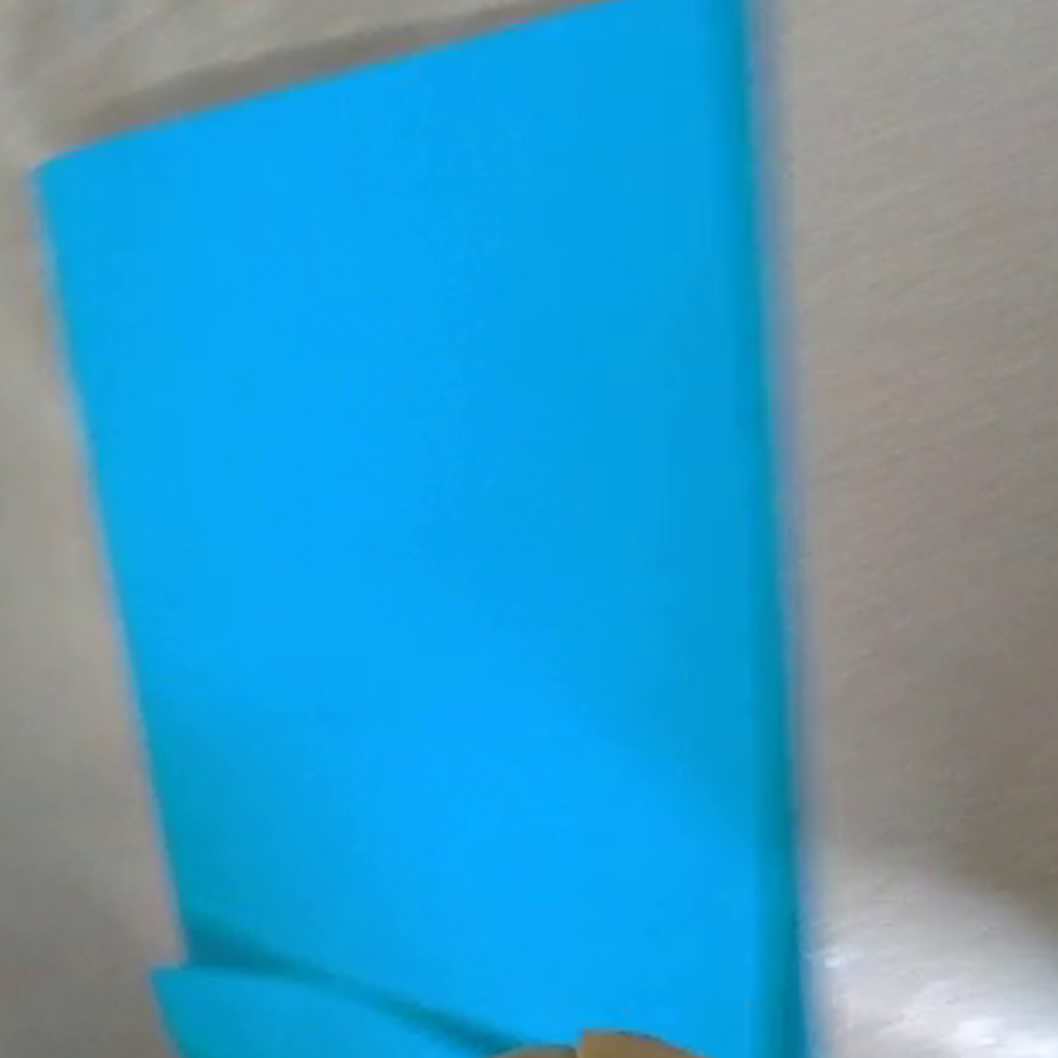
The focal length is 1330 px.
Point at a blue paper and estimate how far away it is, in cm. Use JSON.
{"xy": [422, 318], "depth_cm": 13.0}
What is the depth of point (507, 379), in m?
0.124
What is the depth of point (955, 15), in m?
0.091
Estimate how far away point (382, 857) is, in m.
0.152
